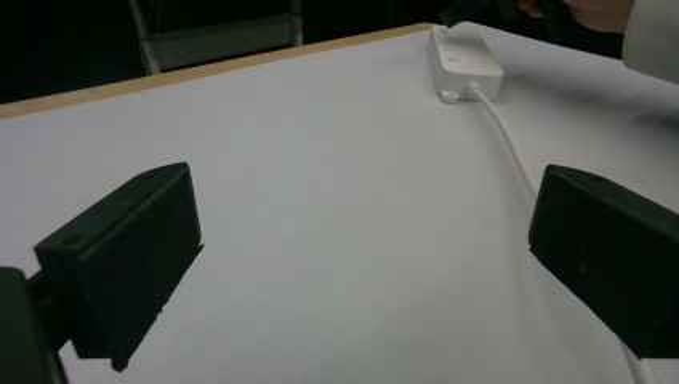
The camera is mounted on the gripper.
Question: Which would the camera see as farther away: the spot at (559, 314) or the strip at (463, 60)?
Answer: the strip at (463, 60)

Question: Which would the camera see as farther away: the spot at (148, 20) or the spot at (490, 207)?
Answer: the spot at (148, 20)

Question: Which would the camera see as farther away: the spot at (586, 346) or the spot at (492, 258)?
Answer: the spot at (492, 258)

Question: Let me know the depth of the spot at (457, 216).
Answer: 24.9 cm

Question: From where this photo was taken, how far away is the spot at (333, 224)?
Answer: 24.2 cm

